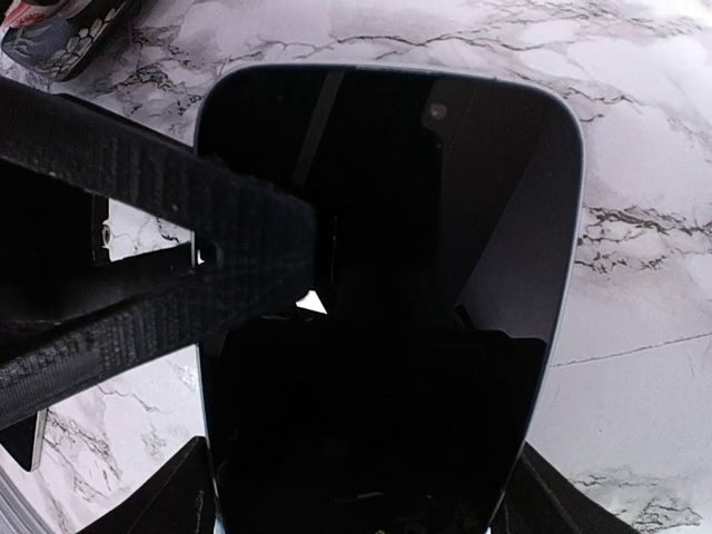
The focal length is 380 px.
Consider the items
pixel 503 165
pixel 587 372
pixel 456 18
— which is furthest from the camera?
pixel 456 18

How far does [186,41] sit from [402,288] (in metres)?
0.177

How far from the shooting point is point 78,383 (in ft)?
0.155

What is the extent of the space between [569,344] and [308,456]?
0.302 ft

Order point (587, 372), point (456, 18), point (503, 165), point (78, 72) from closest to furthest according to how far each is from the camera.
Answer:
point (503, 165), point (587, 372), point (456, 18), point (78, 72)

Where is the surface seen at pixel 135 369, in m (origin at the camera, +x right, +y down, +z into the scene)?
(-0.099, 0.049, 0.156)

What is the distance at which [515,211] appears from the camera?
7.9 centimetres

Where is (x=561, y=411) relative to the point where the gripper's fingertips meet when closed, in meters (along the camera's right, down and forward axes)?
(0.073, -0.001, 0.019)

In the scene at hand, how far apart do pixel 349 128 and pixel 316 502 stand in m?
0.091

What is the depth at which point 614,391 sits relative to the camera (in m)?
0.108

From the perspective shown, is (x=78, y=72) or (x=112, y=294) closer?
(x=112, y=294)

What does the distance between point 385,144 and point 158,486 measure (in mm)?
88

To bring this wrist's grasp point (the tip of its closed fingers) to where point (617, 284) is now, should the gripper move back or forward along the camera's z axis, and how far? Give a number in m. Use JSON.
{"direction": "forward", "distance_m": 0.017}

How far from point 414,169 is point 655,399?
0.123 meters

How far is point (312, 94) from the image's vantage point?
0.256 ft

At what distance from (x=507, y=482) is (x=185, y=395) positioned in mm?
129

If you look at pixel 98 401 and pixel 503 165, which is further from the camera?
pixel 98 401

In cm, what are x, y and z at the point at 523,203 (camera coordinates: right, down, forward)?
(3.9, -1.4, 7.9)

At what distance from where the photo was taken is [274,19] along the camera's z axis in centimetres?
15.4

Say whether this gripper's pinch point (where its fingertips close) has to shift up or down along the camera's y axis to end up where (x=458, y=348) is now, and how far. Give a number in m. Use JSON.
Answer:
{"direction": "up", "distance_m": 0.033}

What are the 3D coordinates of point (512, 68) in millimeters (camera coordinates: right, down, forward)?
(64, -76, 126)

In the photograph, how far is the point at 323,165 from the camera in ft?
0.263

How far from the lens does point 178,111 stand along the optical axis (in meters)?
0.161

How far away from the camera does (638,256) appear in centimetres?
11.0

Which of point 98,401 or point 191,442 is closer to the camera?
point 191,442

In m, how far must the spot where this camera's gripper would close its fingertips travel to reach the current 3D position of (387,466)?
0.015

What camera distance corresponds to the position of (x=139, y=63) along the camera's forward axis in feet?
0.571
